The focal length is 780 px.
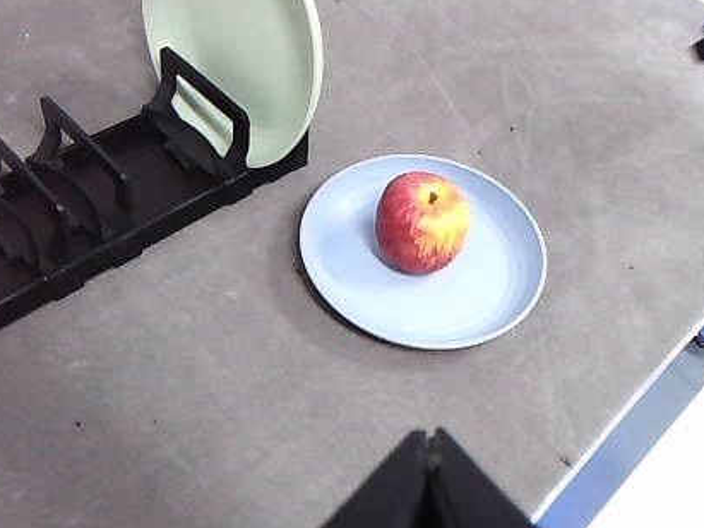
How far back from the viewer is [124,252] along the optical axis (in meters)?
0.603

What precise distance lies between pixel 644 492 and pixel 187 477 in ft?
1.029

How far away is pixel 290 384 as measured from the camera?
553 millimetres

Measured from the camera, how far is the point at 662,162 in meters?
0.727

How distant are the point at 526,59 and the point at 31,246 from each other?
1.659 ft

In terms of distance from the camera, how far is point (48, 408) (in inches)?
20.88

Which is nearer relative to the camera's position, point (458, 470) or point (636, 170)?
point (458, 470)

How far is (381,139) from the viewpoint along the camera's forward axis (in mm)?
713

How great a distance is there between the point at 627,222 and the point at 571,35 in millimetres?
266

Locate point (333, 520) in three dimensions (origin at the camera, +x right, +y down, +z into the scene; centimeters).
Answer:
(-0.2, 3.2, 9.7)

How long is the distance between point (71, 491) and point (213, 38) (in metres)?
0.363

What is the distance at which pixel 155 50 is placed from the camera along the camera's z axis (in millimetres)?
667

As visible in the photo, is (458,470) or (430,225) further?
(430,225)

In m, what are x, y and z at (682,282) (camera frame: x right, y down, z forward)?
(0.279, 0.015, 0.635)

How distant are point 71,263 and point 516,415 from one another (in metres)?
0.336

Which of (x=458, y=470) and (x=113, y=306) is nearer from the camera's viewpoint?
(x=458, y=470)

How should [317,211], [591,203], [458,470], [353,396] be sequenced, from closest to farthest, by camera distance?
[458,470], [353,396], [317,211], [591,203]

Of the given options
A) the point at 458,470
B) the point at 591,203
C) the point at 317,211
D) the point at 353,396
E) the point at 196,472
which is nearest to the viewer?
the point at 458,470

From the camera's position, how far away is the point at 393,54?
0.789 meters

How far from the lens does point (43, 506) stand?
0.490m

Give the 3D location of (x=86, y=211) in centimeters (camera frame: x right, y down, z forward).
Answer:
(-19.7, -3.8, 60.8)

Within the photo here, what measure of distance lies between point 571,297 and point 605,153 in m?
0.183

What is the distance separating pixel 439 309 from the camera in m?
0.595
